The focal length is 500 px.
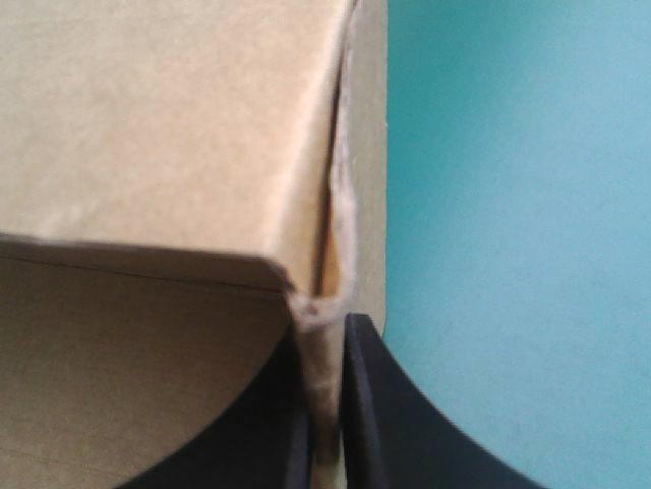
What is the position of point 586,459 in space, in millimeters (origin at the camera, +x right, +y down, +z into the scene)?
(109, 100, 212)

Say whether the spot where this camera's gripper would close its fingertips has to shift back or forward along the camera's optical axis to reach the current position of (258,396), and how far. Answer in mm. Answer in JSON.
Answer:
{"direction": "back", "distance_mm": 39}

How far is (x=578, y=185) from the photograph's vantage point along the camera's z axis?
0.272m

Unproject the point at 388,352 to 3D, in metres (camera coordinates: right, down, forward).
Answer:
(0.013, 0.026, 0.099)

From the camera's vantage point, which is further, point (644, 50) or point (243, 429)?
point (644, 50)

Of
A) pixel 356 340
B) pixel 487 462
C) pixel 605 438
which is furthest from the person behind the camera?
pixel 605 438

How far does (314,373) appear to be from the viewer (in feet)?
0.298

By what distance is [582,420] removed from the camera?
219 mm

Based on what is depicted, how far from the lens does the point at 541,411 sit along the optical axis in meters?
0.224

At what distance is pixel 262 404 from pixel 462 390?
0.176 m

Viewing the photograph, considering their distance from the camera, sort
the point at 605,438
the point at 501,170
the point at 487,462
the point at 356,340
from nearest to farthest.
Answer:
the point at 487,462
the point at 356,340
the point at 605,438
the point at 501,170

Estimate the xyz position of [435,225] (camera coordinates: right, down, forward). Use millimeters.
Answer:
(61, 3, 275)

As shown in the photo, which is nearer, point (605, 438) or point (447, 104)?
point (605, 438)

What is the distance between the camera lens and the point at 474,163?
0.291 m

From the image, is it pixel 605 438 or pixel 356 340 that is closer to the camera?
pixel 356 340

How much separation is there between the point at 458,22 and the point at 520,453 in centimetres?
27.1

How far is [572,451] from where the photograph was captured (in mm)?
214

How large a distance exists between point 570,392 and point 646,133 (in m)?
0.151

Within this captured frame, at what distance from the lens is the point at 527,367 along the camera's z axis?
234 millimetres

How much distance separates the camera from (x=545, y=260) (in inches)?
10.07

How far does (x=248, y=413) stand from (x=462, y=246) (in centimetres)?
20.8

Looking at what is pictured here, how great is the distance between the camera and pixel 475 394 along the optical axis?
231 millimetres

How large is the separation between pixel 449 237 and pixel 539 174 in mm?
63

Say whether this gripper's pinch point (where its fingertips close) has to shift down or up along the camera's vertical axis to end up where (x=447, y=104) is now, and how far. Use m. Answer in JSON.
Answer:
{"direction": "up", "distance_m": 0.105}

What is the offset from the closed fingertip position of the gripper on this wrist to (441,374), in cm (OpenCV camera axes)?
(5.4, 4.0, 11.5)

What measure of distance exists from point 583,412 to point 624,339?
3.9 centimetres

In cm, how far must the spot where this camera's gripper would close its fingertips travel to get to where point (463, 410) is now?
13.4
